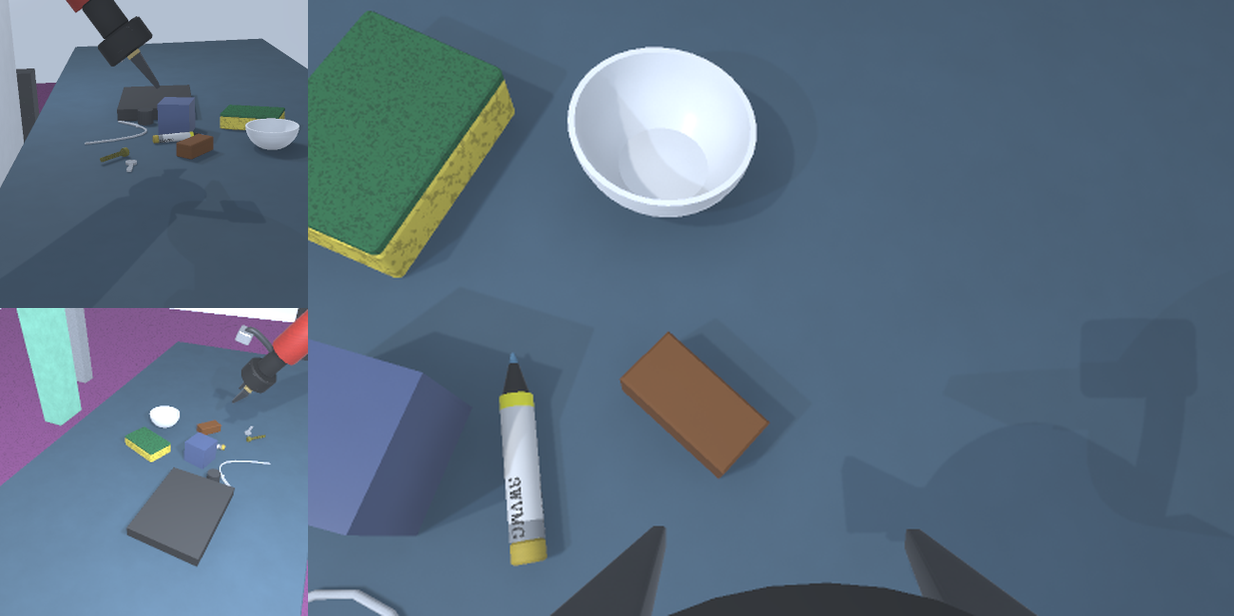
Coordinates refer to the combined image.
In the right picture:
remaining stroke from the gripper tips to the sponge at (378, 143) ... 15 cm
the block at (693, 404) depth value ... 26 cm
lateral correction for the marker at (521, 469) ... 11 cm to the left
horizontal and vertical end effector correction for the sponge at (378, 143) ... 18 cm to the left, 10 cm up
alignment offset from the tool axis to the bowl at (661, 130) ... 6 cm to the left, 11 cm up
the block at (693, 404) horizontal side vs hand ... left
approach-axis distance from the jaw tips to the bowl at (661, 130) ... 21 cm
